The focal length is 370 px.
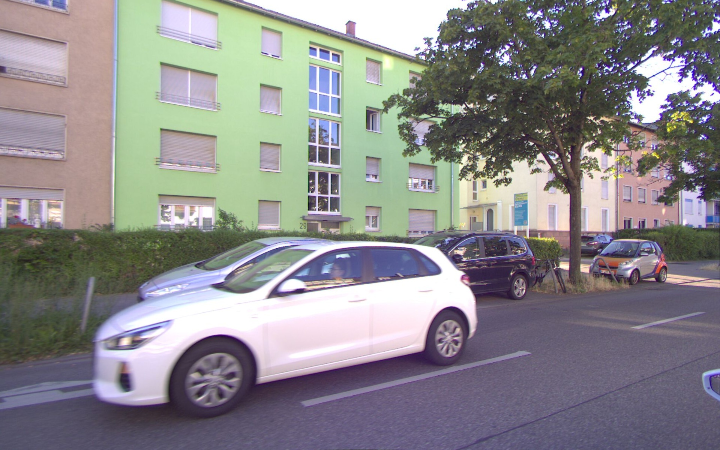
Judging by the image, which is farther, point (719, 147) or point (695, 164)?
point (695, 164)

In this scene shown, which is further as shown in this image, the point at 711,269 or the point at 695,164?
the point at 695,164

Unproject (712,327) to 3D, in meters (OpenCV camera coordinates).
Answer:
(5.81, 1.60, 6.13)

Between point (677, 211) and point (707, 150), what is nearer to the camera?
point (707, 150)

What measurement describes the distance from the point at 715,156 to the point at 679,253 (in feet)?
25.6

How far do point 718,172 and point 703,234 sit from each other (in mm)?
9885

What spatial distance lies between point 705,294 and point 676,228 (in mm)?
19052

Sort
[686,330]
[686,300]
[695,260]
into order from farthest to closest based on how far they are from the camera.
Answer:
[695,260]
[686,300]
[686,330]

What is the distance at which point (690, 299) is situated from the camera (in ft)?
30.5

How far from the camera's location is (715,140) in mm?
19111

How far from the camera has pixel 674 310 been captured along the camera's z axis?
7.82 m

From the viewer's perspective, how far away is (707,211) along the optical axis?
4749cm

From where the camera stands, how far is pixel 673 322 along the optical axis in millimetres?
6623

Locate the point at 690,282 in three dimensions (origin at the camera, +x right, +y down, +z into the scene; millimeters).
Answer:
(11958, 1908, 13447)

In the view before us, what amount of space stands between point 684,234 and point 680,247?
1.03 metres

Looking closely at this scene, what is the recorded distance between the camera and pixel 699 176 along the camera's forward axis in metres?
19.9

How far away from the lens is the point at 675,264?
65.6 ft

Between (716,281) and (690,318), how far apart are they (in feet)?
30.3

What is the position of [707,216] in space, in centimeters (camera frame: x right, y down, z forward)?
(4240, -136, 4549)

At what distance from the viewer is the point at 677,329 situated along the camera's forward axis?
617 cm

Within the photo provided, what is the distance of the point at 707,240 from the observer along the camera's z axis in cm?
2741

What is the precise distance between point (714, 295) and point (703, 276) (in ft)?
23.7

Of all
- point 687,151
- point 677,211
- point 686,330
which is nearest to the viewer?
point 686,330
